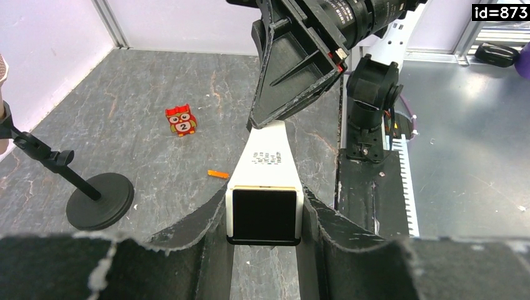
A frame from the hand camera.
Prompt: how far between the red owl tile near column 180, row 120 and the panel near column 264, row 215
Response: 49.7 cm

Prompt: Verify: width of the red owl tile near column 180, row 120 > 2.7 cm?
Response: yes

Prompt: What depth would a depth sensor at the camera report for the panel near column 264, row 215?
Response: 10.1 cm

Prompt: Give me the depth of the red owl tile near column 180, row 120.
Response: 55.6 cm

